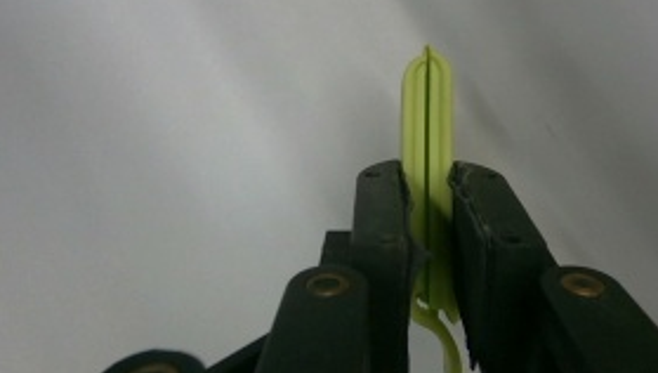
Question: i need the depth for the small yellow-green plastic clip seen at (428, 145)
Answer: 0.090 meters.

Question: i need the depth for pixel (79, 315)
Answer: 0.143 meters.

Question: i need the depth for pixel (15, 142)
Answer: 0.152 meters.

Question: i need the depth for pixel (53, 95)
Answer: 0.152 meters.

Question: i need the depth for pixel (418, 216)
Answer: 0.092 meters.

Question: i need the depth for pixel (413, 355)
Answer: 0.127 meters.

